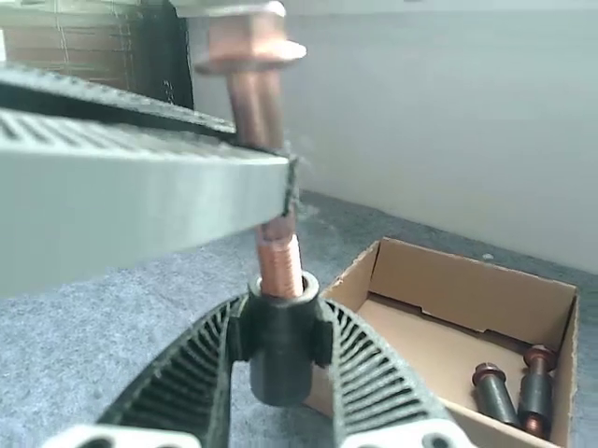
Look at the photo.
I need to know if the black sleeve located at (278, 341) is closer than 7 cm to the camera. No
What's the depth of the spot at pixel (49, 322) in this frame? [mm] Around 348 mm
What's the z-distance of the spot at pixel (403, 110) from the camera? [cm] Around 49.8 cm
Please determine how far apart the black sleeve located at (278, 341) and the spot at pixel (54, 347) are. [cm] Around 29.3 cm
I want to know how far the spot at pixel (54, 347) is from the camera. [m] Around 0.321 m
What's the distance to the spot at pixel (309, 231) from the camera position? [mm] Around 506 mm
